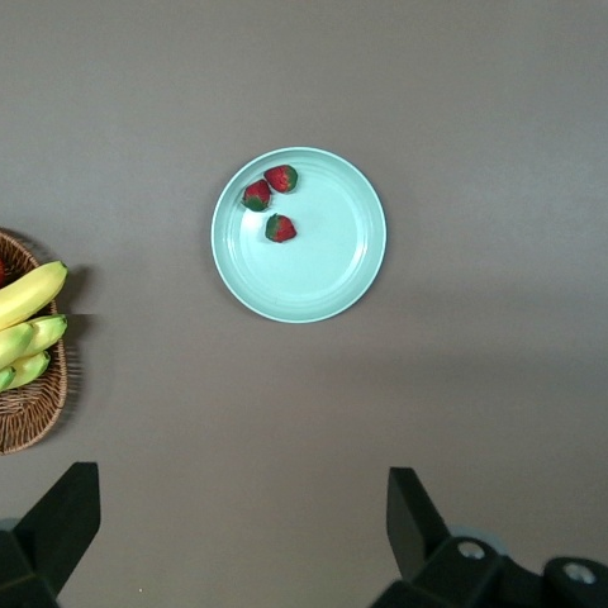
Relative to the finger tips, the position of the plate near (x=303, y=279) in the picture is higher.
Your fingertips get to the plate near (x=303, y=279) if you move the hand 43 mm right, 61 mm up and 425 mm forward.
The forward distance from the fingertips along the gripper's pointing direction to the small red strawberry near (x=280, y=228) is 406 mm.
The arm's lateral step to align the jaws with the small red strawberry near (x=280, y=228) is 16 mm right.
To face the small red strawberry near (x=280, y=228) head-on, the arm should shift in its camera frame up.
